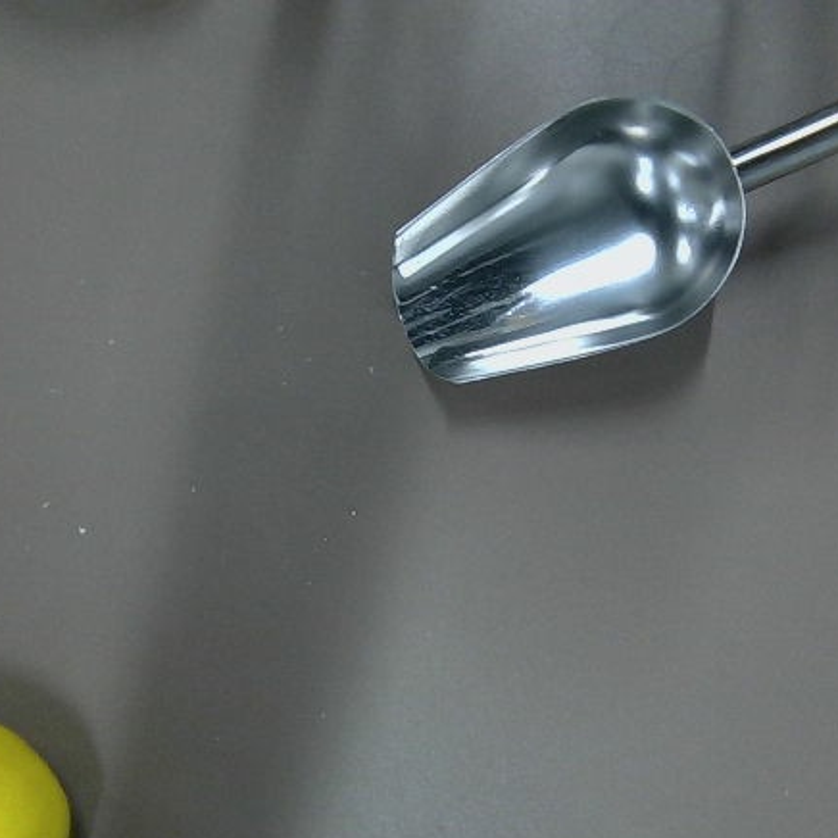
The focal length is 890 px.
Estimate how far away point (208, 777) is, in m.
0.38
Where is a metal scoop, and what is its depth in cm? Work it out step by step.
Position in the image: (596, 235)
Edge pixels: (632, 101), (727, 275)
Size in pixels = sqrt((727 - 632)^2 + (275 - 101)^2) = 198 px
Physical size ≈ 7.8 cm
Depth = focal length * physical size / size in pixels = 890 * 7.8 / 198 = 35.1 cm
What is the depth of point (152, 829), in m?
0.38
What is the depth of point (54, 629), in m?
0.38
